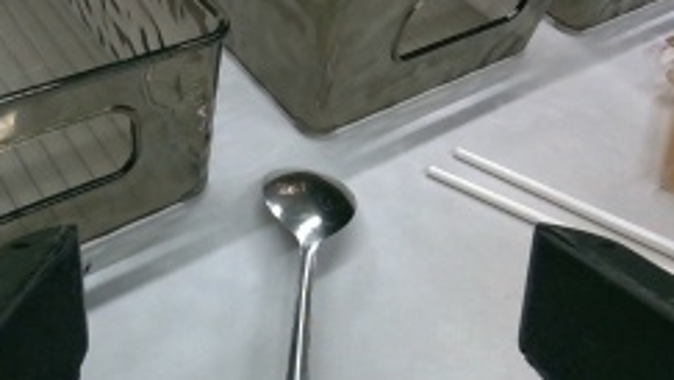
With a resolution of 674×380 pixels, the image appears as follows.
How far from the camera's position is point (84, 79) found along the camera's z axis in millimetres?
154

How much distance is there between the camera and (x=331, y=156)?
262mm

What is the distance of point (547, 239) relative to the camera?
0.095 metres

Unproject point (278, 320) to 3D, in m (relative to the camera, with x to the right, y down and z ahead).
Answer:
(-0.021, 0.045, 0.206)

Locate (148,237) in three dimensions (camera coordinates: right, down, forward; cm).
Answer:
(-7.0, 1.7, 21.5)

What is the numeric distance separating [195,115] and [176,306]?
0.214 ft

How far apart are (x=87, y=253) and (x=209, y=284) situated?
0.148ft

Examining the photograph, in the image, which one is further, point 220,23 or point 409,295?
point 409,295

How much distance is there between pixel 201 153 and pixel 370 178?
0.253 ft

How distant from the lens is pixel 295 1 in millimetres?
234

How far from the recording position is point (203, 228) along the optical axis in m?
0.223

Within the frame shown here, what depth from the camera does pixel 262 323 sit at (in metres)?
0.203

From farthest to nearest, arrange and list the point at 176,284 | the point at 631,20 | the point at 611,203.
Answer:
the point at 631,20, the point at 611,203, the point at 176,284

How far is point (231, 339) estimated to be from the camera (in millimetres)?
196

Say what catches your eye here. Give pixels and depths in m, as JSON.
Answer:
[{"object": "steel spoon", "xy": [300, 300], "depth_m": 0.199}]

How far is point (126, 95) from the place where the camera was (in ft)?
0.552

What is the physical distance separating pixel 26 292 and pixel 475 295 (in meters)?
0.185

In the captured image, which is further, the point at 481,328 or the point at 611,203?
the point at 611,203
